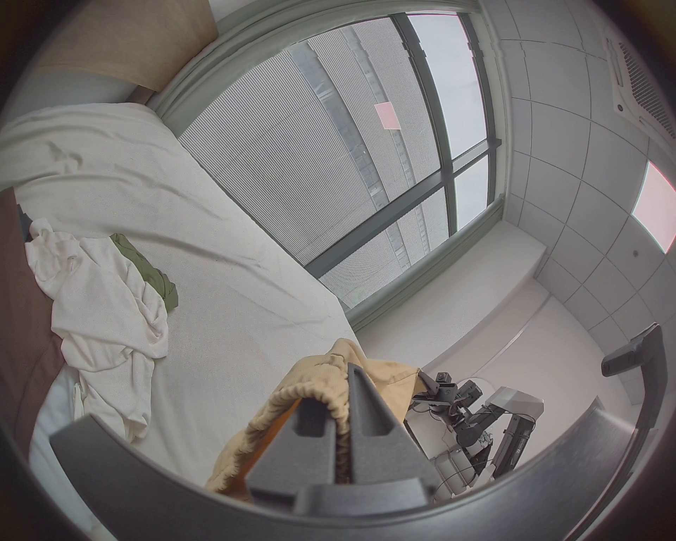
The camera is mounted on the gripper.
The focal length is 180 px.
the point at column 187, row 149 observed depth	69.6 cm
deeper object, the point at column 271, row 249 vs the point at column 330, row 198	The point at column 330, row 198
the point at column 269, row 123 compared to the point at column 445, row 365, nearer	The point at column 269, row 123
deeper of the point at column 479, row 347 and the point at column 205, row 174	The point at column 479, row 347
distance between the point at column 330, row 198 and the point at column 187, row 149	98.1 cm
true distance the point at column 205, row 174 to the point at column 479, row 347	326.2 cm
